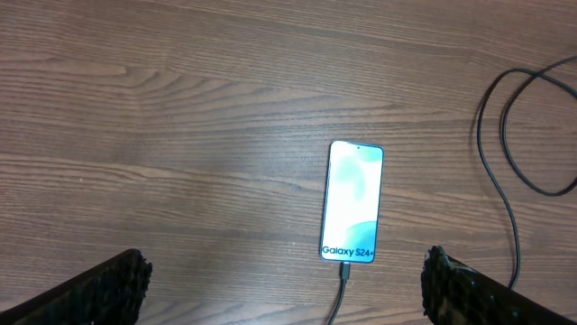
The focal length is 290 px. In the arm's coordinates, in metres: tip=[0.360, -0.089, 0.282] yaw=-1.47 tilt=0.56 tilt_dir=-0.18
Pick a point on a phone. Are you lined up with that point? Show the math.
Phone: at (355, 158)
Going straight down, the gripper lands at: (249, 207)
Offset right in the picture ≈ 0.141 m
Offset up in the picture ≈ 0.066 m
Picture right, in the arm's axes = (cos(yaw), sin(yaw)) = (cos(-1.47), sin(-1.47)) = (0.101, -0.995)
Picture up, in the arm's axes = (-sin(yaw), cos(yaw)) = (0.995, 0.101)
Move = offset right × picture right + offset up × picture up = 0.141 × (0.101, -0.995) + 0.066 × (0.995, 0.101) = (0.080, -0.134) m
New position = tip + move = (0.360, -0.089) + (0.080, -0.134) = (0.440, -0.223) m
Distance to move = √(0.080² + (-0.134)²) = 0.156 m
Lined up (within 0.02 m)? 0.156 ≥ 0.02, so no
